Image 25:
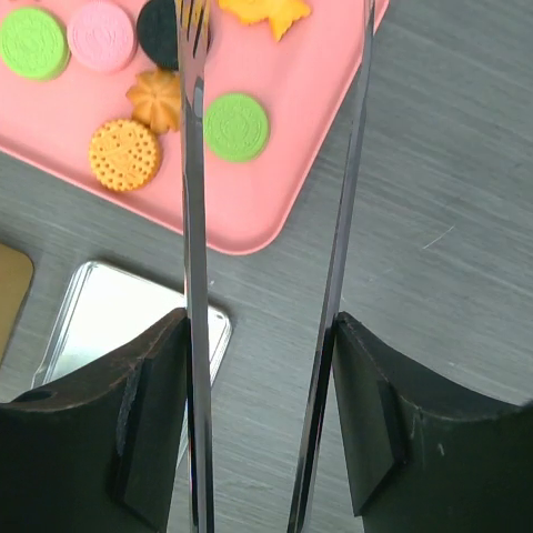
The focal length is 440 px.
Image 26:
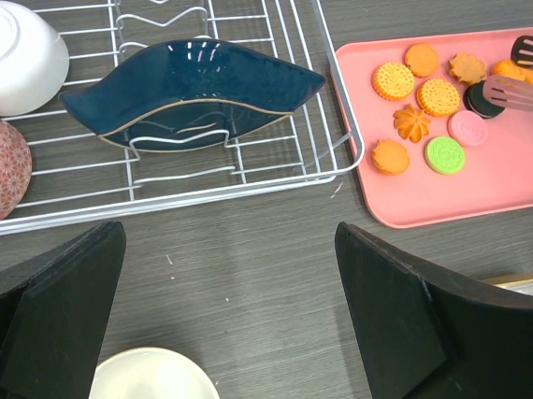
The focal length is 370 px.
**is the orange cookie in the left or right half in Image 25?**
left

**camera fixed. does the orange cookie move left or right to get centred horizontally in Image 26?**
left

